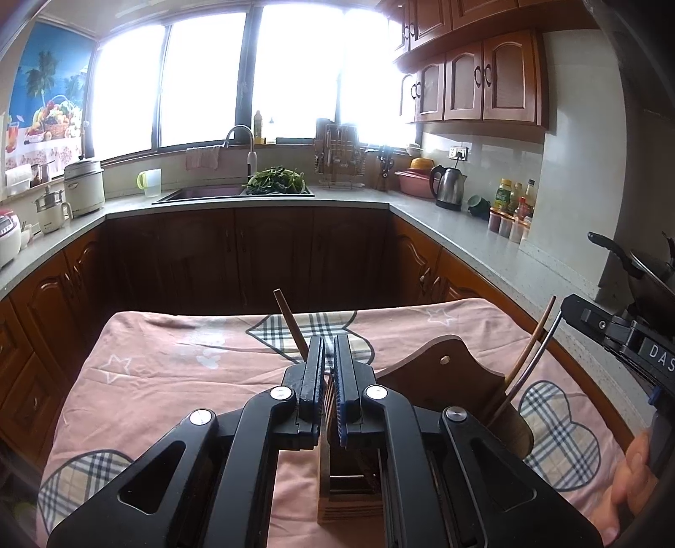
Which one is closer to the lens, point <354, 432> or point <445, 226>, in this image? point <354, 432>
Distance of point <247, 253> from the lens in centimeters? 118.5 centimeters
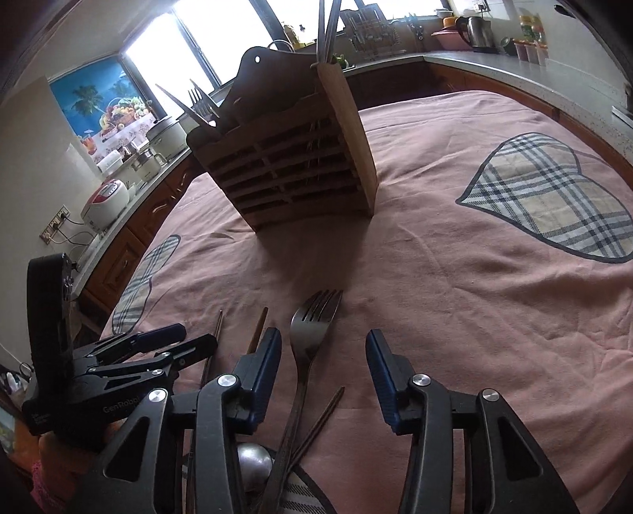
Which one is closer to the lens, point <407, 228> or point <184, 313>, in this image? point <407, 228>
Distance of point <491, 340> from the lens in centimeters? 10.5 centimeters
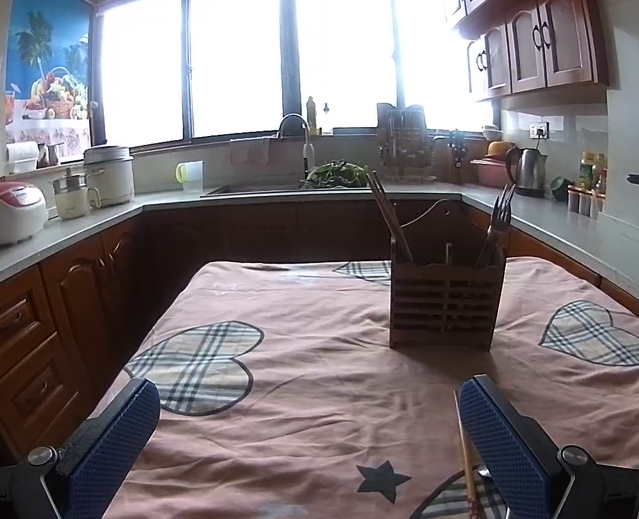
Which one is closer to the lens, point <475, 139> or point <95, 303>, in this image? point <95, 303>
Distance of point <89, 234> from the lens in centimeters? 113.2 centimeters
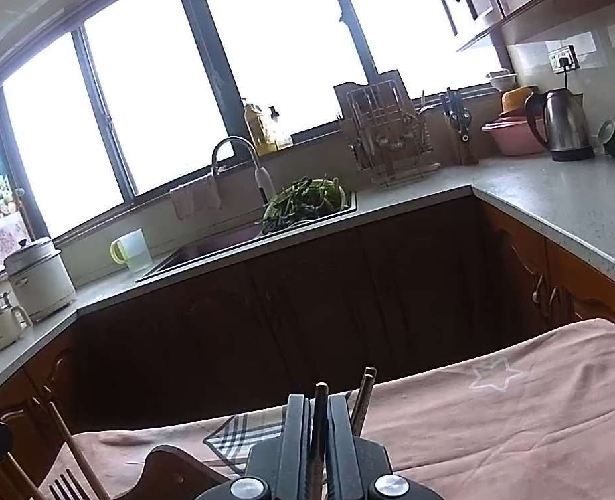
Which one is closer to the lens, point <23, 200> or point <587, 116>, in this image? point <587, 116>
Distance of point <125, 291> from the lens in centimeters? 132.6 centimeters
